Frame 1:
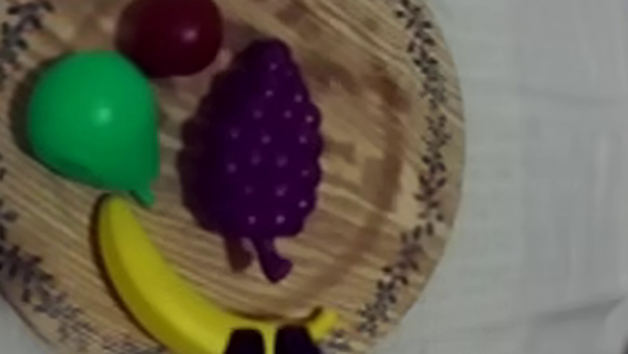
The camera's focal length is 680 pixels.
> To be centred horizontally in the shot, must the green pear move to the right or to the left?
right
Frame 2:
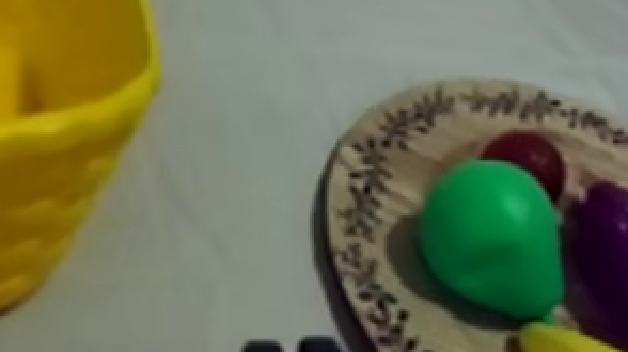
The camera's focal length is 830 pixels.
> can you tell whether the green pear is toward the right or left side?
right
